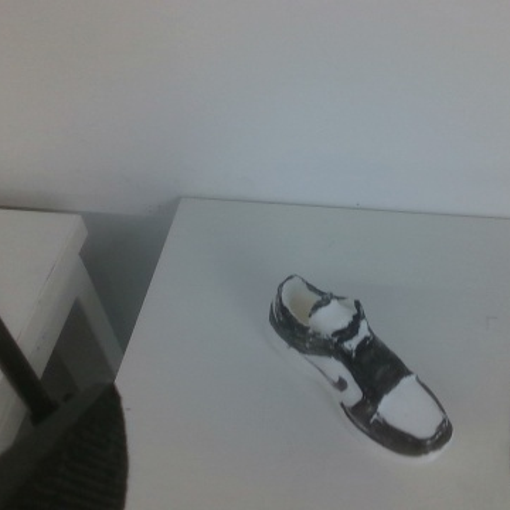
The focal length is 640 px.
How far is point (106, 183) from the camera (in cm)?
65.4
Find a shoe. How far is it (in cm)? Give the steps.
Location: (391, 405)
Endpoints: (285, 279), (432, 452)
Span in pixels = √((432 - 285)² + (452 - 279)²) = 227 px
True span ≈ 16.2 cm
Distance = focal length × true span / span in pixels = 640 × 16.2 / 227 = 45.7 cm
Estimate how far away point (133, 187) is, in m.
0.654
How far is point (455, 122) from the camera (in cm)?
54.8
